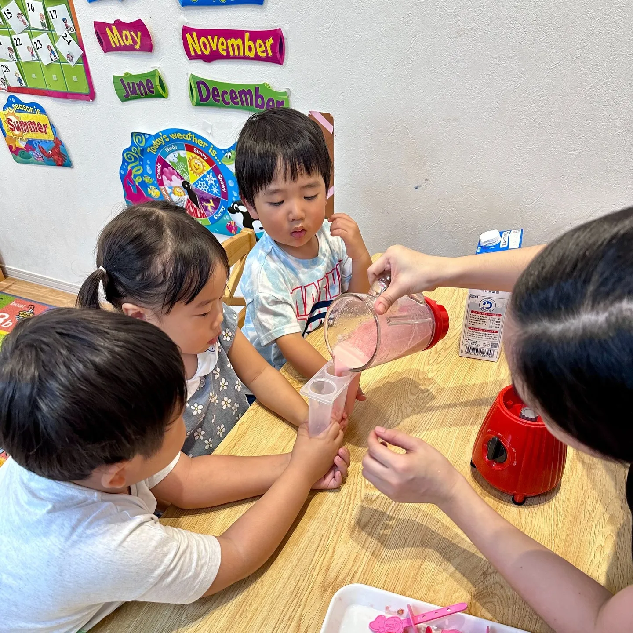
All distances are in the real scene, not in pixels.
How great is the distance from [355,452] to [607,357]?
46 cm

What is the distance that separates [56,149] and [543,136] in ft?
5.86

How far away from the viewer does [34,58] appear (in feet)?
5.85

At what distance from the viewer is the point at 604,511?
637mm

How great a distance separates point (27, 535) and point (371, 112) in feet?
3.92

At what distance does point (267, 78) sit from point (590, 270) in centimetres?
127

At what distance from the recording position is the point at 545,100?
3.61ft

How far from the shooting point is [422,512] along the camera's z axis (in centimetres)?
65

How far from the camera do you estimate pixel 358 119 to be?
4.36 ft

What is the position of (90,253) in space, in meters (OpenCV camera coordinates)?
(-1.04, -0.29, 2.23)

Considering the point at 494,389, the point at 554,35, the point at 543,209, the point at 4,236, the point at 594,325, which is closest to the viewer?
the point at 594,325

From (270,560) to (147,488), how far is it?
7.8 inches

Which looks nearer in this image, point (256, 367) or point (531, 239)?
point (256, 367)

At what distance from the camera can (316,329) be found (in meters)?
1.14

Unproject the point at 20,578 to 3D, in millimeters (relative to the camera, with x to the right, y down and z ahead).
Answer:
(-313, 277, 513)

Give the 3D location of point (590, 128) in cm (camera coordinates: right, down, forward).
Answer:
(62, -42, 109)

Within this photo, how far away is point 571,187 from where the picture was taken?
1167mm

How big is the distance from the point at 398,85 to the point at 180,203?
94cm

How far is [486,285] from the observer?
82 centimetres

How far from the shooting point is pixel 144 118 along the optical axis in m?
1.68

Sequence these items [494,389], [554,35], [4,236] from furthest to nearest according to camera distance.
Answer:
[4,236] → [554,35] → [494,389]

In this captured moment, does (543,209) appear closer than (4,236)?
Yes

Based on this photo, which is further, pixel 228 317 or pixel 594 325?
pixel 228 317
